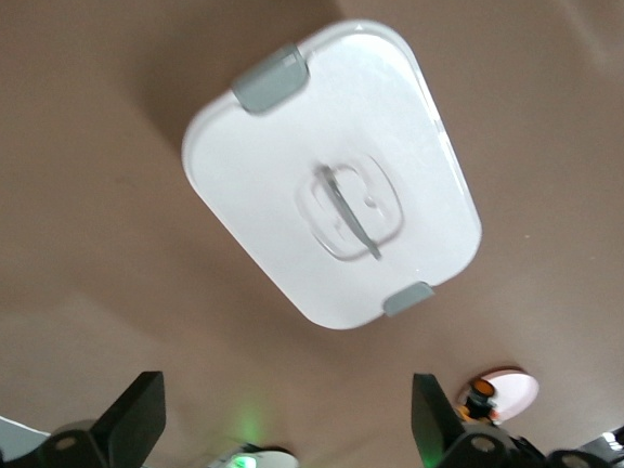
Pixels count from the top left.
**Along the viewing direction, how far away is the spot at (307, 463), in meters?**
Roughly 0.996 meters.

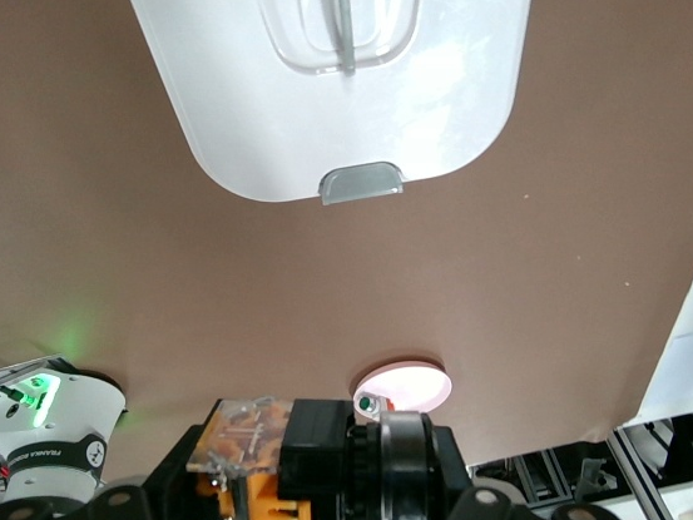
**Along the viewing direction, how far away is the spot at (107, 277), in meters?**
Roughly 0.625 meters.

